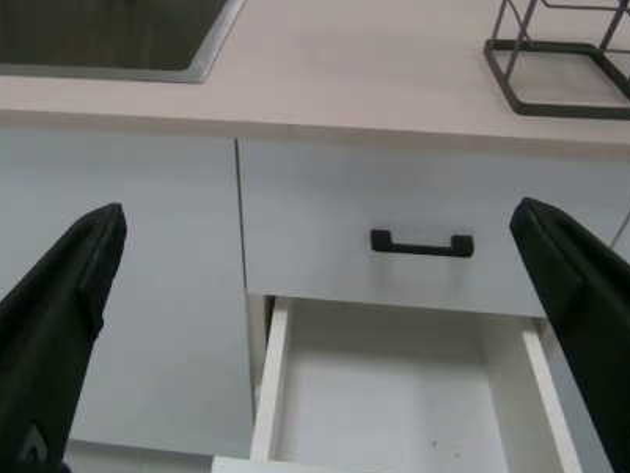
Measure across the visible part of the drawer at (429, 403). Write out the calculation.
Physical span ≈ 31.7 cm
Edges: (261, 391), (561, 414)
Apparent span = √((561 − 261)² + (414 − 391)²) = 301 px
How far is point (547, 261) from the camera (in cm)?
11.5
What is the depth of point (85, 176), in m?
0.503
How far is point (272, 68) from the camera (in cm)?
51.4
